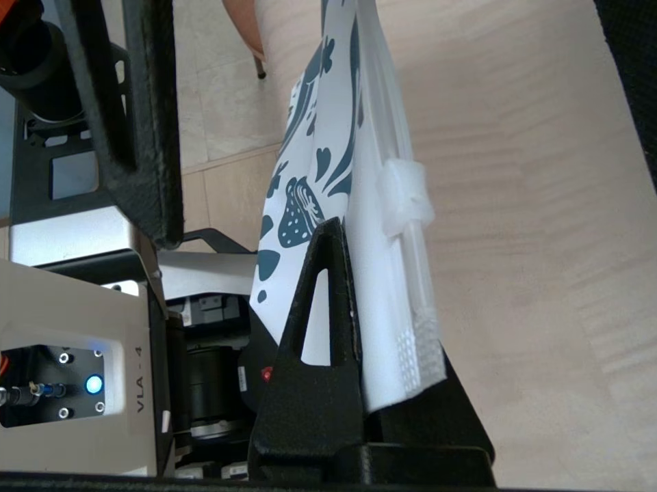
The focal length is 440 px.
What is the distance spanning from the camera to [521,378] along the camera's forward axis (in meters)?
0.222

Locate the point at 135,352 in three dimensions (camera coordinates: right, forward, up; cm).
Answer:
(-18.4, 41.2, -10.3)

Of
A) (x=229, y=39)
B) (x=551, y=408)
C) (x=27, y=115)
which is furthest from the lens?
(x=229, y=39)

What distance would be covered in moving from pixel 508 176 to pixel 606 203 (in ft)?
0.173

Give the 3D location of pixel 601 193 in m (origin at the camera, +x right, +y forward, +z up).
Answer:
(0.150, 0.246, 0.029)

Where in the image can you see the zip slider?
[406, 199]

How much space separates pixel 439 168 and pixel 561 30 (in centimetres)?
12.0

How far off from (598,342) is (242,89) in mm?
1288

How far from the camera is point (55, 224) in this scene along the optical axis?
0.467 metres

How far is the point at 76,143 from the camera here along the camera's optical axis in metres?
0.509

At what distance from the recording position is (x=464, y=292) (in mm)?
238

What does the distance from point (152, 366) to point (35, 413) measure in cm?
12.4

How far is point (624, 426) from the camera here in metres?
0.209

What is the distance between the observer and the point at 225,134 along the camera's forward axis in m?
1.290

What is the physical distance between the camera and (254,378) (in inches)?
30.45

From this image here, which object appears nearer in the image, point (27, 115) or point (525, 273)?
point (525, 273)

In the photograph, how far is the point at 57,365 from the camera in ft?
1.455

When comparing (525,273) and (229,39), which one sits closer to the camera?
(525,273)

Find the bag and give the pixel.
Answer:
(335,137)
